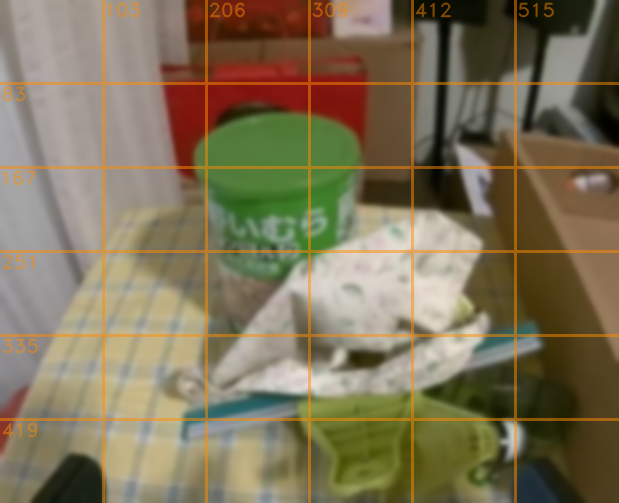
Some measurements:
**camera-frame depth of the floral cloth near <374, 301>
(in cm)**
about 26 centimetres

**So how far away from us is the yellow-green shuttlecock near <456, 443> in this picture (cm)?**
about 25 centimetres

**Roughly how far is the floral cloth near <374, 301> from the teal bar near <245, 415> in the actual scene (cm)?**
about 10 centimetres

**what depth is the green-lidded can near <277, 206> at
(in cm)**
about 27 centimetres

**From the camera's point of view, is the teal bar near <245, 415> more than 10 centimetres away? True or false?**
true

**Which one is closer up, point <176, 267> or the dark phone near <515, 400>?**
the dark phone near <515, 400>

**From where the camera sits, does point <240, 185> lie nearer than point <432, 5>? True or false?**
true

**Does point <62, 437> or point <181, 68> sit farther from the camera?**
point <181, 68>

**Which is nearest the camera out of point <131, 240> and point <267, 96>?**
point <131, 240>

